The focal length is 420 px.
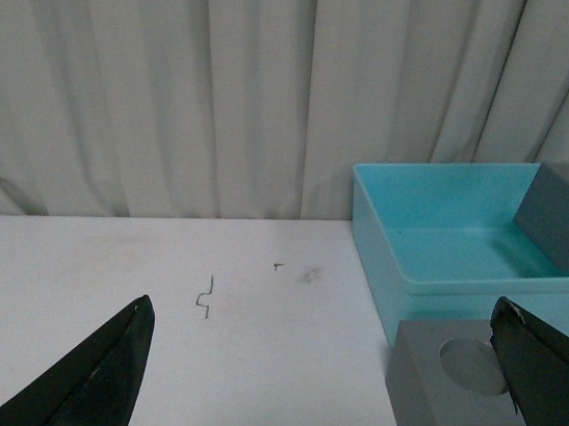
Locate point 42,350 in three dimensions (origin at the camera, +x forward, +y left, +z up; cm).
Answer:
(40.2, 23.9, -13.6)

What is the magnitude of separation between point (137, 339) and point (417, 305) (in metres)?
0.312

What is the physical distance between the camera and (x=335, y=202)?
1.941 ft

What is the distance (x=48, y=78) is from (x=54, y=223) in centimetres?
21.9

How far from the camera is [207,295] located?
474 millimetres

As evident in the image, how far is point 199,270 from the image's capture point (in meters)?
0.512

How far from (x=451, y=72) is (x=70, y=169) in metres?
0.501

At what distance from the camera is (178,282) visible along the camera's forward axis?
19.37 inches

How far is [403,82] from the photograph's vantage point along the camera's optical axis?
502 millimetres

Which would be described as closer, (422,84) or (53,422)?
(53,422)

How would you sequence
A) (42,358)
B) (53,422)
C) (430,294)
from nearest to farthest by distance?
(53,422) → (430,294) → (42,358)

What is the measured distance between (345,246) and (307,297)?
113 millimetres

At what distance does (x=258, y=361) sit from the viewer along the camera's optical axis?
15.63 inches

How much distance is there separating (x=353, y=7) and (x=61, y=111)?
35.8 centimetres

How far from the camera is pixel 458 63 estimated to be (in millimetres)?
487

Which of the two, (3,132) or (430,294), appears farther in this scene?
(3,132)

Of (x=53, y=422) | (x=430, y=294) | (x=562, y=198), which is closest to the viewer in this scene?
(x=53, y=422)

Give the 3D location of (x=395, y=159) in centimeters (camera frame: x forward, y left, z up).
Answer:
(56.1, -15.0, 7.2)

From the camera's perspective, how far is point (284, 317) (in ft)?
1.467

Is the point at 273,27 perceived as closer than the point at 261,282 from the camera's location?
Yes

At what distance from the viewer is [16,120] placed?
501 millimetres

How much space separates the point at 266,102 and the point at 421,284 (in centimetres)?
28.2

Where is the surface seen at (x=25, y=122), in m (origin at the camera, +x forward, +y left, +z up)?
(0.502, 0.319, 0.112)
